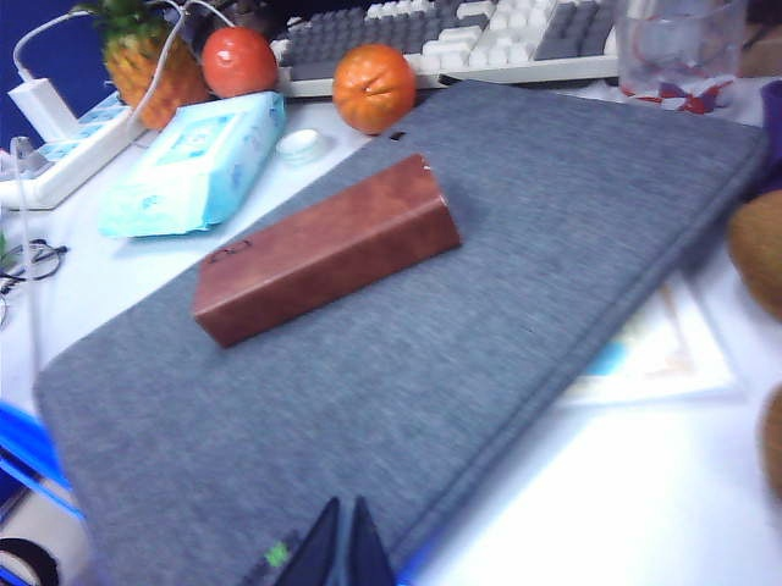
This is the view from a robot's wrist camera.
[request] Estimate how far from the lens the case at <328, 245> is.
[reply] Depth: 31.9 centimeters.
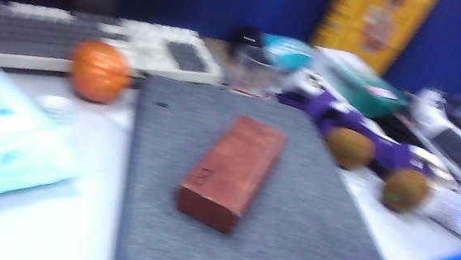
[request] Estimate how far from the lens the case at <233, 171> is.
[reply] Depth: 37.8 centimeters.
